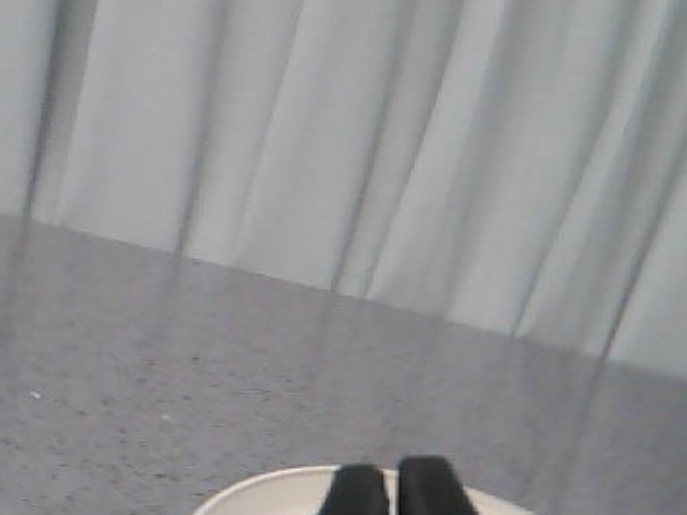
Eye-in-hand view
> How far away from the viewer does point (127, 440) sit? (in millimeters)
452
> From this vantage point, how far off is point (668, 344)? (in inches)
32.0
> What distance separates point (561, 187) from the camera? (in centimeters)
78.0
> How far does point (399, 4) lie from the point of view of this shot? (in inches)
29.3
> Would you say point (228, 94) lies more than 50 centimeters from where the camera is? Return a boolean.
True
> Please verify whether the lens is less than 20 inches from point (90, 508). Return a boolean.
True
